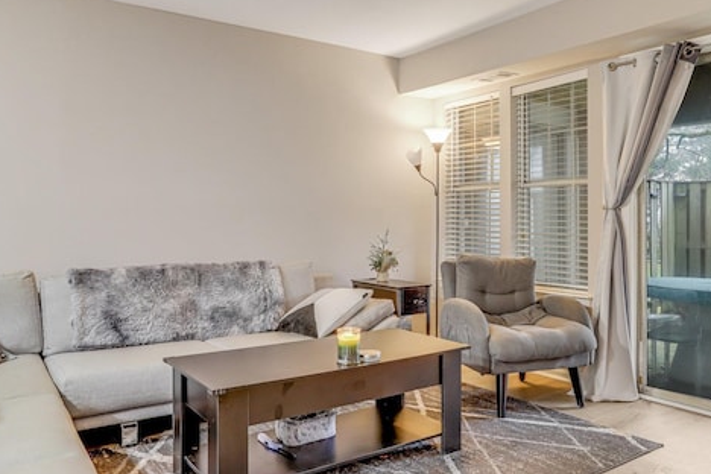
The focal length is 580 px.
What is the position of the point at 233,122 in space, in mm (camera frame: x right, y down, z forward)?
(-882, -838, 4320)

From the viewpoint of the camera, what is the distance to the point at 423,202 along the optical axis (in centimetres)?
529

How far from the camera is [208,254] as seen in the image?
425 centimetres

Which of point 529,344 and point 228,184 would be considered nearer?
point 529,344

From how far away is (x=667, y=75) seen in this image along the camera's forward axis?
334 cm

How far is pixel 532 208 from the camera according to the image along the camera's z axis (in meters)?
4.54

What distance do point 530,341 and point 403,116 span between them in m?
2.58

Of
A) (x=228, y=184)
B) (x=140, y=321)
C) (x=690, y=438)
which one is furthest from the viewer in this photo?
(x=228, y=184)

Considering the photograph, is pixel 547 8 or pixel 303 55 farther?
pixel 303 55

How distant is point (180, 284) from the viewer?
149 inches

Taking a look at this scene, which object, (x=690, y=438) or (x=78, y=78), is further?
(x=78, y=78)

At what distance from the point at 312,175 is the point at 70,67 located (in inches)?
70.1

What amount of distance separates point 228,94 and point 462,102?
80.8 inches

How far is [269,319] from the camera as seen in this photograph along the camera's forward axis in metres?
3.97

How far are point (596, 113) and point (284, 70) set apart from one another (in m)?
2.34

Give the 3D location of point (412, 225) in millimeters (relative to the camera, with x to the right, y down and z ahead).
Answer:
(521, -104, 5223)

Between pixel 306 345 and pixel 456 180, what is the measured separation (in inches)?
109

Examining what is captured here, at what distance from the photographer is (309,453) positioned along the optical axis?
2.62 m

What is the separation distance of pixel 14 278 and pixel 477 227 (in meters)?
3.40

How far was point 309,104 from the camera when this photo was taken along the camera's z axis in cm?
465

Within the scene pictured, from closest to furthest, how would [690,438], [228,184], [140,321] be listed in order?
[690,438]
[140,321]
[228,184]

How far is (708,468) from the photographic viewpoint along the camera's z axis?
2.61 m

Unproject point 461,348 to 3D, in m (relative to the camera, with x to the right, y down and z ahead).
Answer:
(0.53, 0.56, 2.89)
